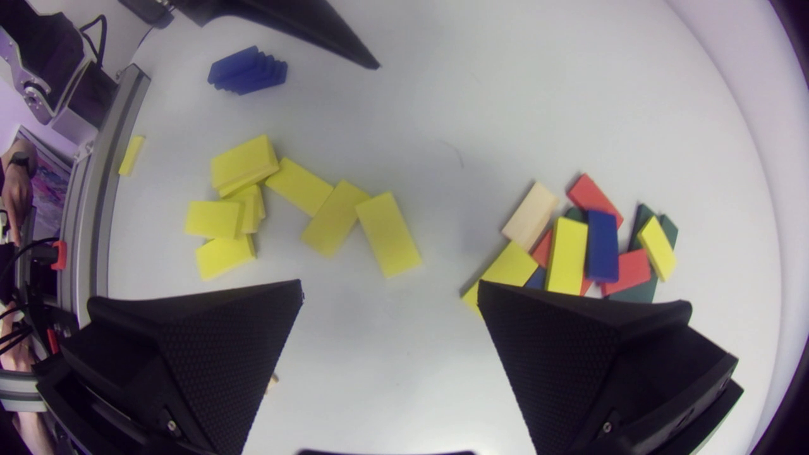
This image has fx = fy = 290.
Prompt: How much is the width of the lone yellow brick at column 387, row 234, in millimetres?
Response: 21 millimeters.

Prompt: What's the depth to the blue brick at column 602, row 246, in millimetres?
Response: 129 millimeters.

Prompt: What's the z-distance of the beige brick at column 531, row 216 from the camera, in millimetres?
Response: 149 millimeters.

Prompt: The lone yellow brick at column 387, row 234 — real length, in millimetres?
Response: 42 millimeters.

